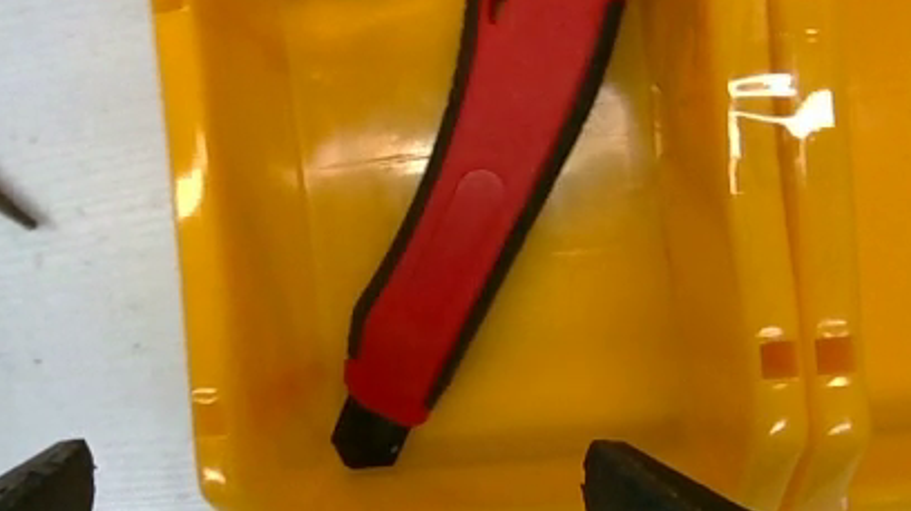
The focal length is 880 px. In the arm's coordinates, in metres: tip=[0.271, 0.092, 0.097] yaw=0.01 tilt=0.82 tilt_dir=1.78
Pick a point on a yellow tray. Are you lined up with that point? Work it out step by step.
Yellow tray: at (186, 208)
Going straight down, the gripper lands at: (407, 403)
Gap right in the picture ≈ -0.037 m
Gap up in the picture ≈ 0.047 m
Picture right, in the arm's axes = (cos(yaw), sin(yaw)) = (cos(0.01), sin(0.01)) = (1.000, 0.010)
Picture up, in the arm's axes = (-sin(yaw), cos(yaw)) = (-0.010, 1.000)
Move = gap right × picture right + gap up × picture up = -0.037 × (1.000, 0.010) + 0.047 × (-0.010, 1.000) = (-0.037, 0.047) m
New position = tip + move = (0.271, 0.092) + (-0.037, 0.047) = (0.234, 0.139) m
Length of the move = √((-0.037)² + 0.047²) = 0.060 m
Lined up (within 0.02 m)? 0.060 ≥ 0.02, so no
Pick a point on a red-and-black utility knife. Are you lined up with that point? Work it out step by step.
Red-and-black utility knife: at (490, 190)
Going straight down, the gripper lands at: (407, 403)
Gap right in the picture ≈ 0.023 m
Gap up in the picture ≈ 0.055 m
Picture right, in the arm's axes = (cos(yaw), sin(yaw)) = (cos(0.01), sin(0.01)) = (1.000, 0.010)
Picture up, in the arm's axes = (-sin(yaw), cos(yaw)) = (-0.010, 1.000)
Move = gap right × picture right + gap up × picture up = 0.023 × (1.000, 0.010) + 0.055 × (-0.010, 1.000) = (0.022, 0.055) m
New position = tip + move = (0.271, 0.092) + (0.022, 0.055) = (0.293, 0.147) m
Length of the move = √(0.022² + 0.055²) = 0.059 m
Lined up (within 0.02 m)? 0.059 ≥ 0.02, so no
